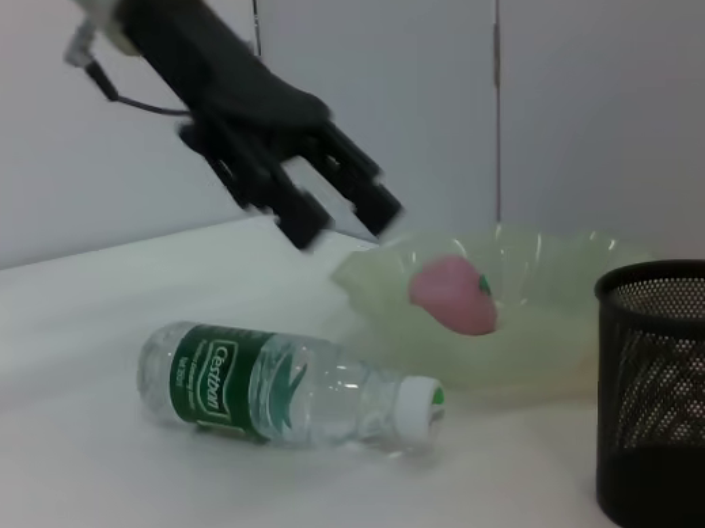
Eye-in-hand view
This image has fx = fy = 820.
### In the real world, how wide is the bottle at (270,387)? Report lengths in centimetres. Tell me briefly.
To fit around the bottle at (270,387), the fingers should spread 6.1 cm.

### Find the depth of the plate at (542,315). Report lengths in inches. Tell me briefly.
The plate at (542,315) lies at roughly 24.3 in from the camera.

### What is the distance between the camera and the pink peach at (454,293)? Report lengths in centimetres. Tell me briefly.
In camera coordinates, the pink peach at (454,293) has a depth of 56.8 cm.

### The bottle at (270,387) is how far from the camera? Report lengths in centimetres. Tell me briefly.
The distance from the camera to the bottle at (270,387) is 44.1 cm.

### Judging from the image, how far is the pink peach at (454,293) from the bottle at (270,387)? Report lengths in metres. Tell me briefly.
As the crow flies, the pink peach at (454,293) to the bottle at (270,387) is 0.185 m.

